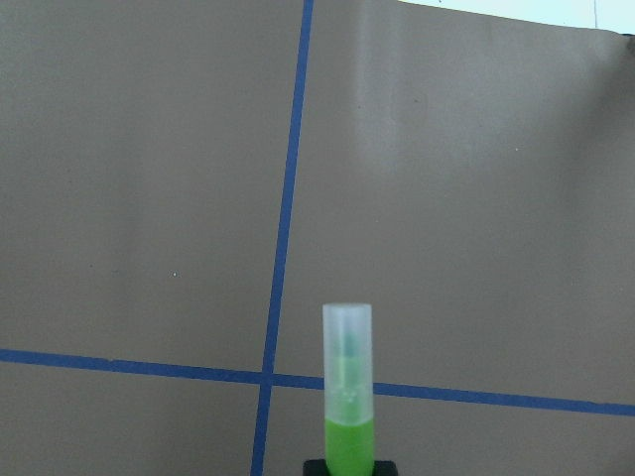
1. I need to know if pixel column 528, row 145 is closer than 95 centimetres to the camera. Reply YES or NO.
YES
2. What's the as-the-crow-flies distance from pixel column 164, row 448 to pixel column 270, row 232? Write numbers in words.
Twenty centimetres
3. Which is further off, pixel column 270, row 232 or pixel column 539, row 61?
Pixel column 539, row 61
4. depth of pixel column 382, row 78
Write numbers in words.
Forty-seven centimetres
